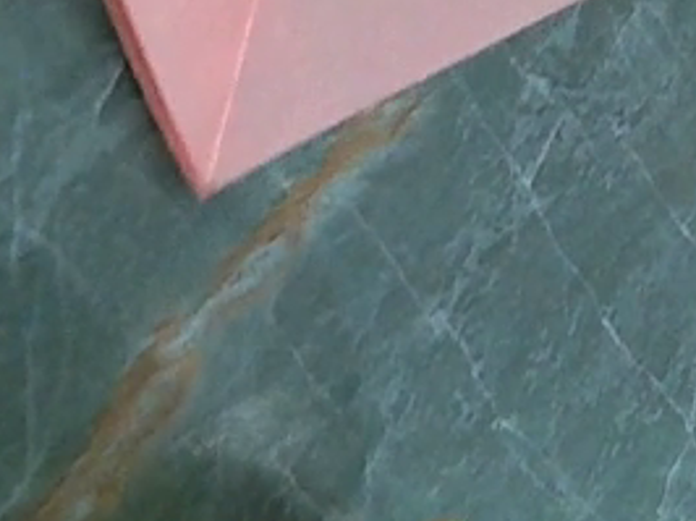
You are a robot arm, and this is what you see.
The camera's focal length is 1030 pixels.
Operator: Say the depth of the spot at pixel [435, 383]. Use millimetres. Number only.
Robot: 102
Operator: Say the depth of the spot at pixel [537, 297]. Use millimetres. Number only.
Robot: 111
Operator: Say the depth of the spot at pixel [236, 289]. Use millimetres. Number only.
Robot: 88
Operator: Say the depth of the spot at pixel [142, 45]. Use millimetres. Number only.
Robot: 80
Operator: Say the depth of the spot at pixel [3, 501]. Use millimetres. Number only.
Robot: 76
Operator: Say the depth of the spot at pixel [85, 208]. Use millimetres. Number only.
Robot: 79
